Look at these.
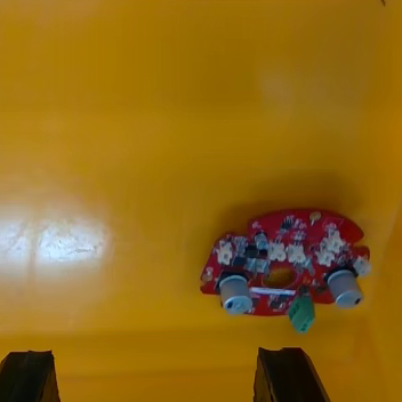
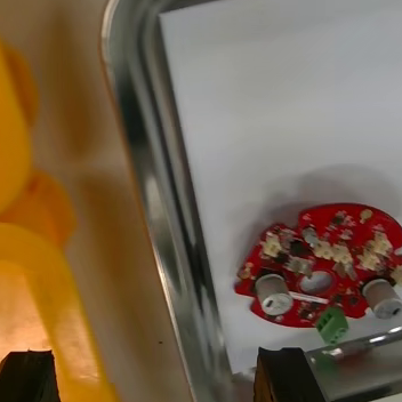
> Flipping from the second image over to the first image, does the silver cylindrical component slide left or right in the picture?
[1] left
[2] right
[2]
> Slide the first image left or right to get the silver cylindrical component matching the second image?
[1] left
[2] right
[1]
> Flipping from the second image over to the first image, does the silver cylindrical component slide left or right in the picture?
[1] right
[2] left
[1]
